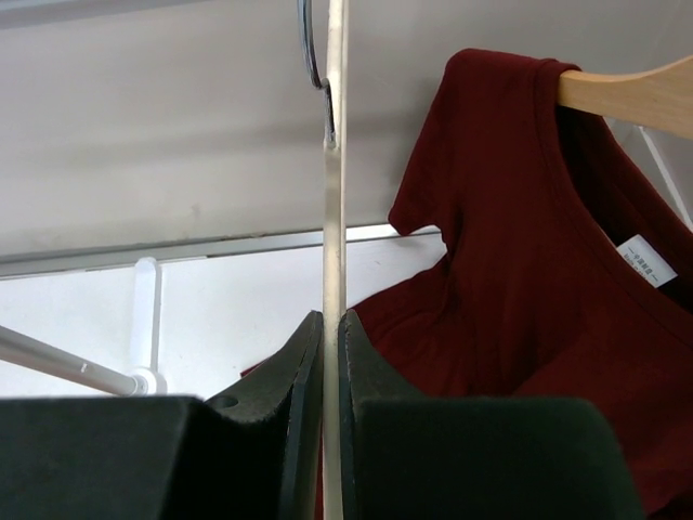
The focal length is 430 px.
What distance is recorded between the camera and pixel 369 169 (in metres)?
0.537

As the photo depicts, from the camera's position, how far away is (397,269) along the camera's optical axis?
0.584 m

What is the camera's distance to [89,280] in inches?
24.42

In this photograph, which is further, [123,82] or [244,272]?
[244,272]

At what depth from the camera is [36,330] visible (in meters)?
0.592

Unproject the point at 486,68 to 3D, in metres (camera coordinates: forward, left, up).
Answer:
(0.294, -0.096, 0.134)

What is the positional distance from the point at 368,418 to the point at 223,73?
1.408ft

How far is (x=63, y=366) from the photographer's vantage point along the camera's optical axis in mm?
393

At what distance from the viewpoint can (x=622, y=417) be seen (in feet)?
0.902

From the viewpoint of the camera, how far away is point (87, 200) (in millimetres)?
558

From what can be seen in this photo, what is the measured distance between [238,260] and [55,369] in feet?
0.890

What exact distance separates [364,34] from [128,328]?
47.6cm

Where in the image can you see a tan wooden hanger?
[628, 87]

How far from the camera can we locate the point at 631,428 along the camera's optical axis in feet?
0.895

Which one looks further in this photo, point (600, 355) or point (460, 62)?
point (460, 62)

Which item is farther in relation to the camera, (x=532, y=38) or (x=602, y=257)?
(x=532, y=38)

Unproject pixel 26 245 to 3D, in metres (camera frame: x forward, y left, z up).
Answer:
(0.644, 0.491, 0.027)

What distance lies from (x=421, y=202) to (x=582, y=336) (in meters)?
0.249
